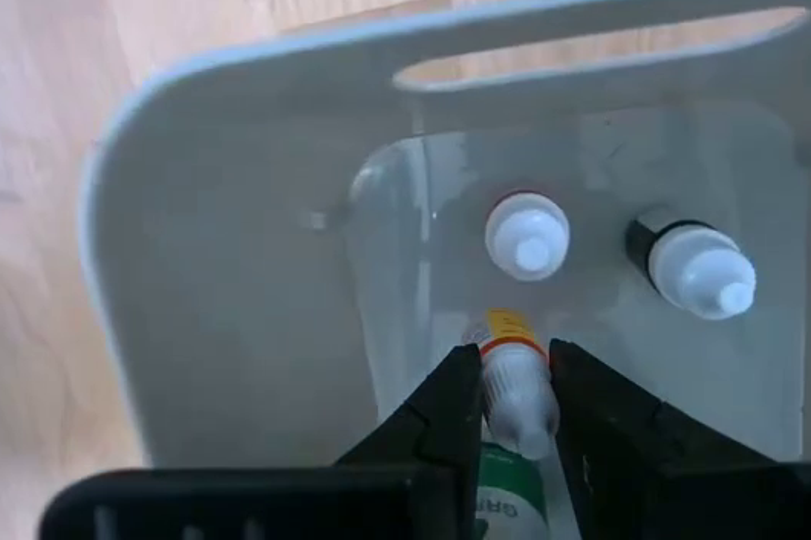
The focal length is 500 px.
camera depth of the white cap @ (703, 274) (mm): 102
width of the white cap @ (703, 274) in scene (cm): 2.3
